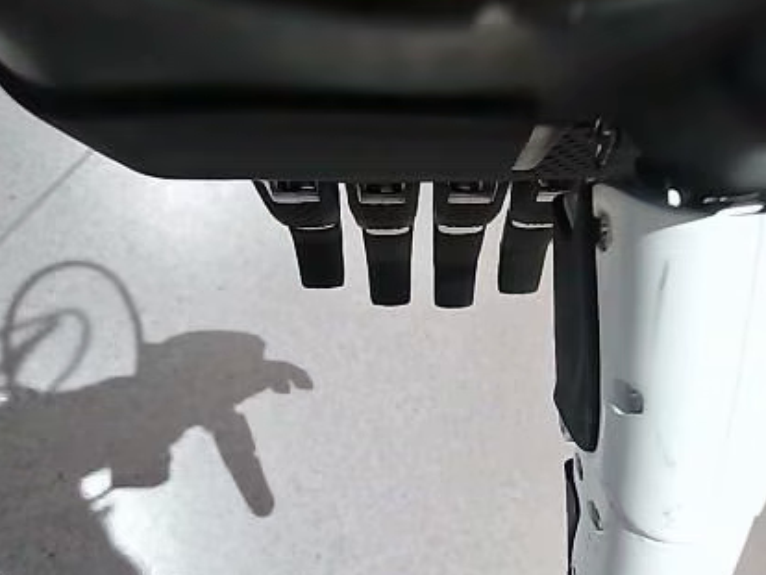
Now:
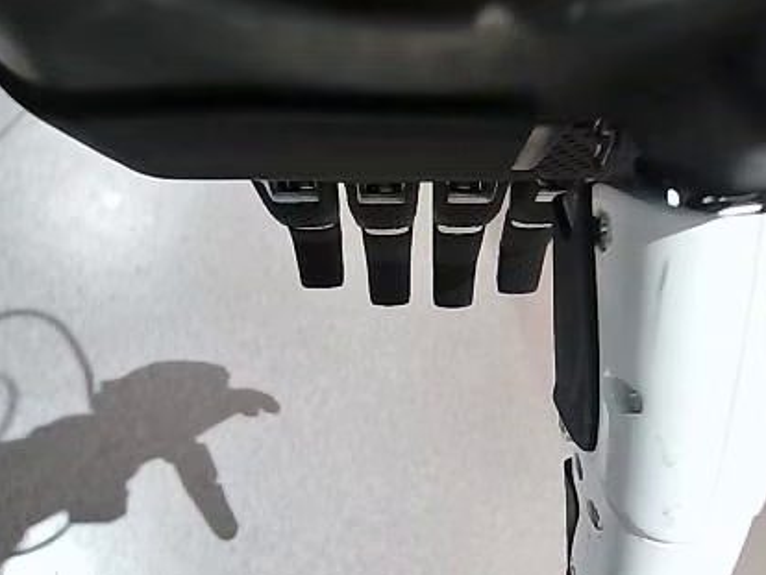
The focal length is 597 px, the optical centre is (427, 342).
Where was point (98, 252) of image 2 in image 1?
[212, 242]
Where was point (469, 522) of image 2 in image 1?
[553, 553]
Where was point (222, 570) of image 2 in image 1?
out of view
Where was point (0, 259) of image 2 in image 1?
[119, 242]
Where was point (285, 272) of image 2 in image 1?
hidden
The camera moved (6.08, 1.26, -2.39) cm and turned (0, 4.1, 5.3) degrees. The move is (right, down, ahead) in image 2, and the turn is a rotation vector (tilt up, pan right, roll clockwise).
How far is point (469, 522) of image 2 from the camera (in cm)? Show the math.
In image 1: (553, 553)
Lens distortion: small
Without the rotation = (553, 553) rotated by (0, -4.1, -5.3) degrees = (528, 540)
Shift in x = 528 - 469 = 59 px
Pixels from centre = 528 - 427 = 101 px
Depth = (focal length * move right - pixels from centre * move ahead) / shift = (597 * 6.08 - 101 * (-2.39)) / 59 = (3629.76 - (-241.39)) / 59 = 3871.15 / 59 = 65.6 cm
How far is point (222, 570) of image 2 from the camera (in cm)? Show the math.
In image 1: out of view, so can't triangulate
Estimated depth ≈ 52.3 cm
